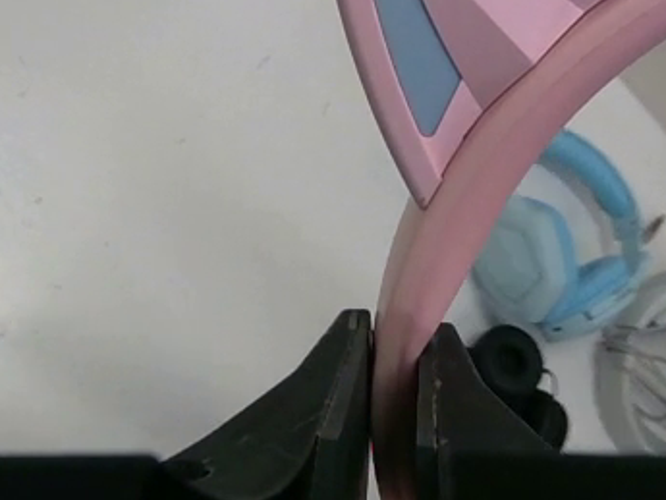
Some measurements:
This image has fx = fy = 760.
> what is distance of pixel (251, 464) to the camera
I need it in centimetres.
Estimated at 7.9 cm.
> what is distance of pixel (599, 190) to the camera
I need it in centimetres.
Estimated at 76.9 cm.
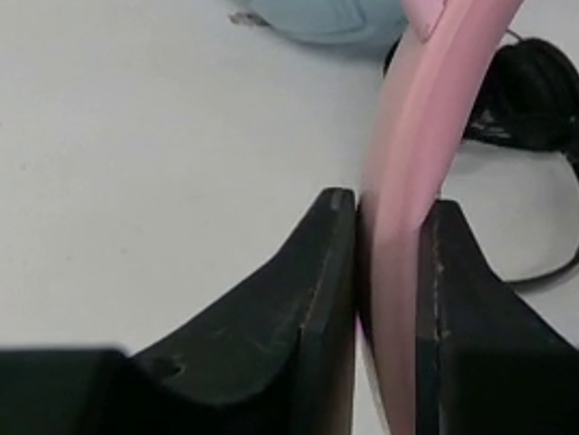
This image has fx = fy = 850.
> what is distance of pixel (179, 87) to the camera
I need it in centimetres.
Estimated at 55.7 cm.
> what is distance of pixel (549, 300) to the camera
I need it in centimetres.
Estimated at 50.8 cm.
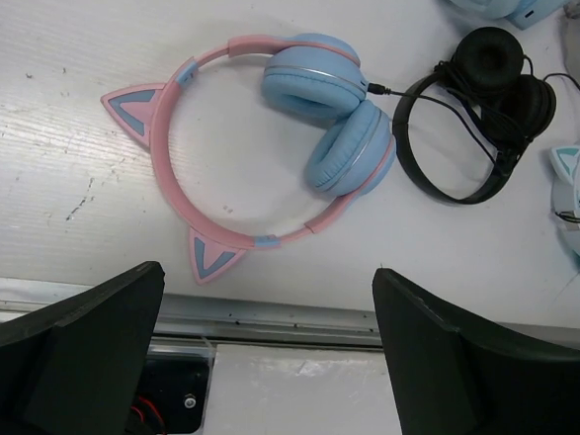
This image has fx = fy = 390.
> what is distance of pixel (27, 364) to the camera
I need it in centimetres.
Estimated at 7.1 cm.
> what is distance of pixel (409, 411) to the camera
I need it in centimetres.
Estimated at 10.7 cm.
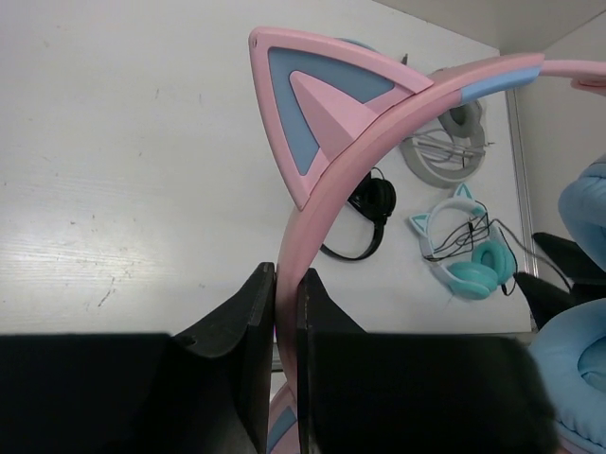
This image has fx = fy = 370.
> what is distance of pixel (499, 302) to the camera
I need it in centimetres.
Estimated at 77.7 cm.
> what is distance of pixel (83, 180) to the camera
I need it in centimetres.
Estimated at 50.1 cm.
